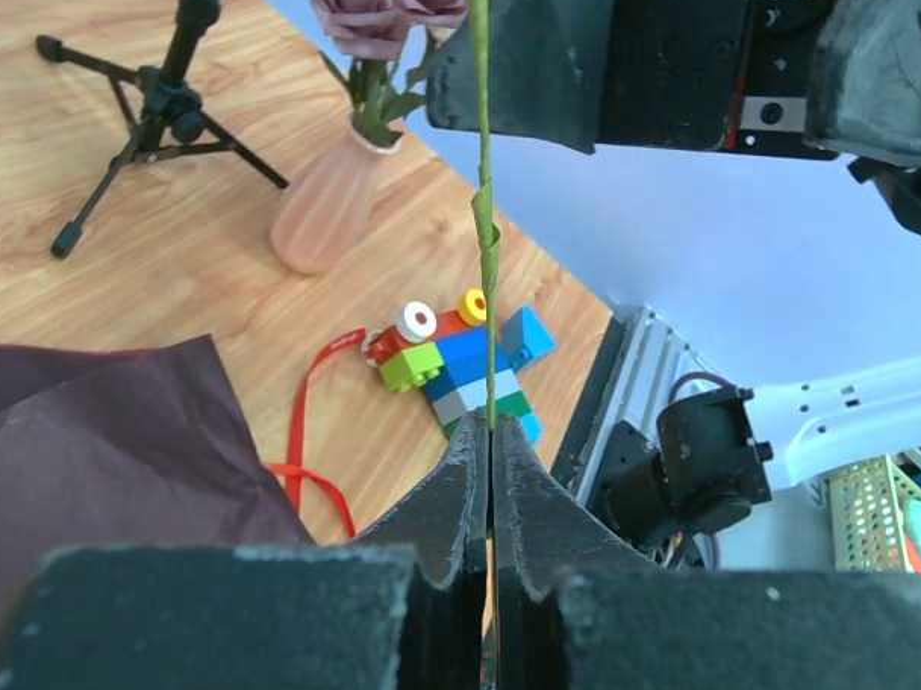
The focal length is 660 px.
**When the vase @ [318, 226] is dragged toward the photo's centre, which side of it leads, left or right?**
right

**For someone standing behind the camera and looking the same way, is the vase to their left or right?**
left

